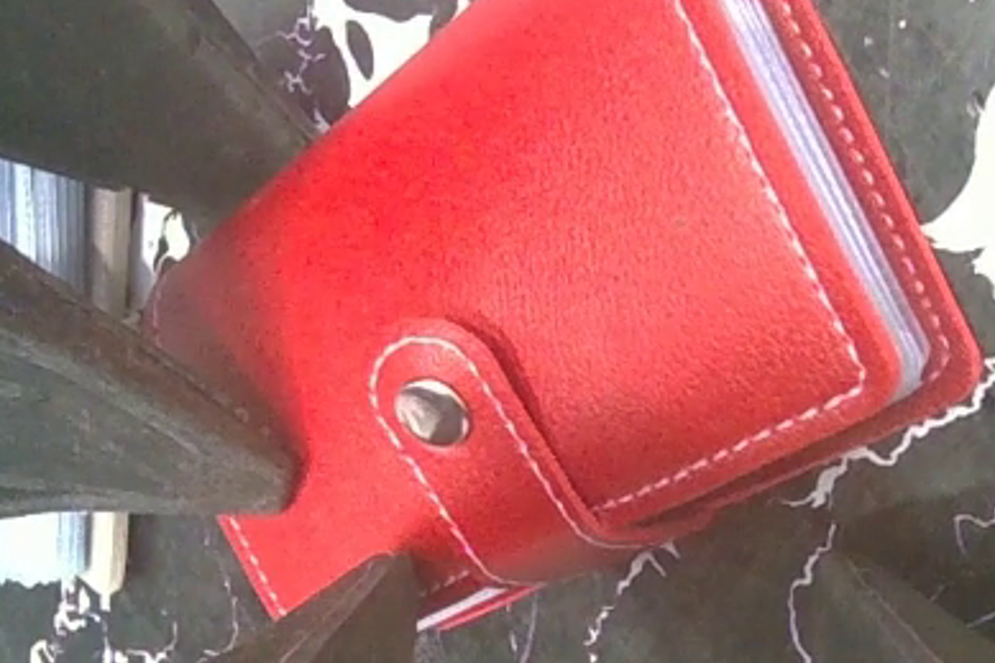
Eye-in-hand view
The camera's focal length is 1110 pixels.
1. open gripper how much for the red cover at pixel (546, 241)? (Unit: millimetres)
89 mm wide.
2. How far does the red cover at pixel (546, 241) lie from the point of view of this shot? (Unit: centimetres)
That's 12.6 cm.
